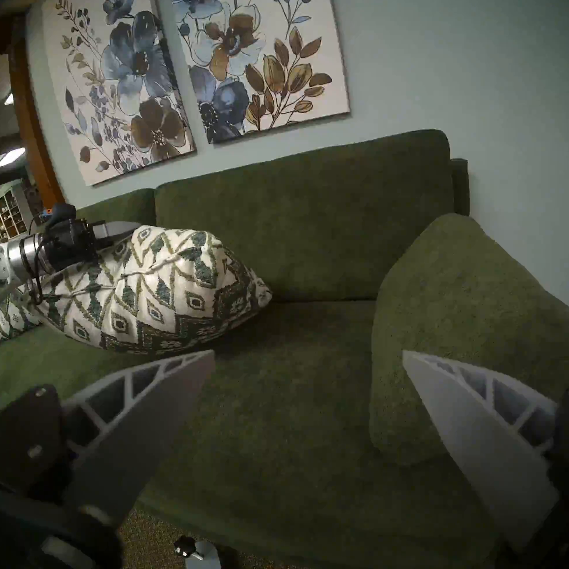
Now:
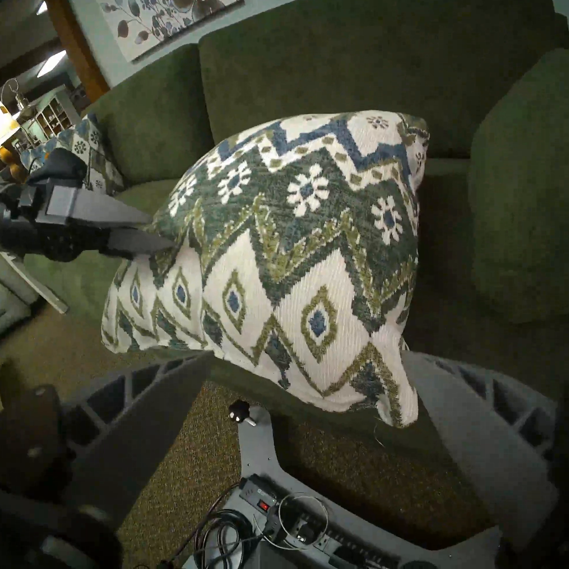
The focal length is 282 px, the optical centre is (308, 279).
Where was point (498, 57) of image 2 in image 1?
[397, 223]
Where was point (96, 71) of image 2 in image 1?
[56, 186]
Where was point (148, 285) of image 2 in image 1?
hidden
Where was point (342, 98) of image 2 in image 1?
[277, 255]
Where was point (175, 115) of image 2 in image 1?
hidden
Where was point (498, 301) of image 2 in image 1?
[388, 453]
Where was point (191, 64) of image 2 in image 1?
[148, 211]
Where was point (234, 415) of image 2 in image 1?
[181, 550]
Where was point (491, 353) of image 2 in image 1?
[392, 490]
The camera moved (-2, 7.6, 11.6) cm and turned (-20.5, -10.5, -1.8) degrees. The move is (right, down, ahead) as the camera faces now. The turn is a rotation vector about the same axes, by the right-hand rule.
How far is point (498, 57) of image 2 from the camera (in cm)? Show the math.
Match in image 1: (397, 223)
Lens distortion: too large to triangulate
Estimated depth ≈ 46.3 cm
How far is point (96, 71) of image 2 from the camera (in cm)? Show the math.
Match in image 1: (56, 186)
Lens distortion: too large to triangulate
Estimated depth ≈ 135.3 cm
